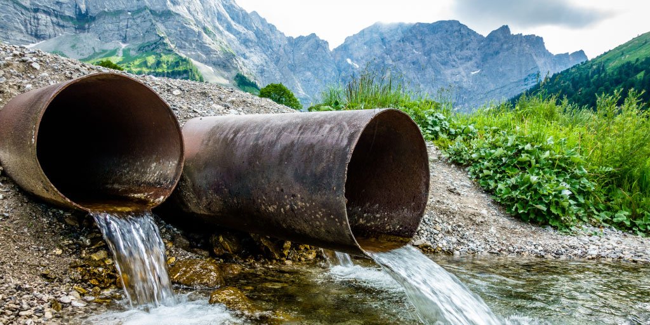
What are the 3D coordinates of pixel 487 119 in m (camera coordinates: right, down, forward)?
(3.68, -0.97, 8.75)

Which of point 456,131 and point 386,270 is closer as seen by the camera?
point 386,270

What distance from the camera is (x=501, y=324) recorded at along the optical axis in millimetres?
2766

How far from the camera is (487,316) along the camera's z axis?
2.79 metres

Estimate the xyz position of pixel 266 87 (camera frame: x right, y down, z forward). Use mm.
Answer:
(-3640, -4674, 24141)

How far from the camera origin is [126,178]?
13.0 ft

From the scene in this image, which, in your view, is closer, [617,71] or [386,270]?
[386,270]

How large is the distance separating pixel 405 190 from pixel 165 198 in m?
2.09

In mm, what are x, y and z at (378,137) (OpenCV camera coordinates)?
(464, -220, 3373)

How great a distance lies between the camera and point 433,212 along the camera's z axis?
222 inches

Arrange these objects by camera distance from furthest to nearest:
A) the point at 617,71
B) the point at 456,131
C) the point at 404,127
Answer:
the point at 617,71, the point at 456,131, the point at 404,127

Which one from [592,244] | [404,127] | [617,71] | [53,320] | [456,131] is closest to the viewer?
[53,320]

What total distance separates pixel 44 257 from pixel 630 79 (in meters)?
55.9

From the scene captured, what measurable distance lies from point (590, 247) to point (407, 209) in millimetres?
3492

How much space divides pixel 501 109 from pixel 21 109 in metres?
9.84

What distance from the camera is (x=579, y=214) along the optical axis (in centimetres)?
606

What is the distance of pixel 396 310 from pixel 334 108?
6.72 m

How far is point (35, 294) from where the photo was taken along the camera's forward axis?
261cm

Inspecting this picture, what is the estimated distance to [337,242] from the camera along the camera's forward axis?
254 centimetres

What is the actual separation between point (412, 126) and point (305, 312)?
1610 millimetres

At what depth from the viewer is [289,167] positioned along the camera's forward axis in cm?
269

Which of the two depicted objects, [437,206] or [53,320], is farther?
[437,206]

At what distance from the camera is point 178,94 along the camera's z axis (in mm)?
6758
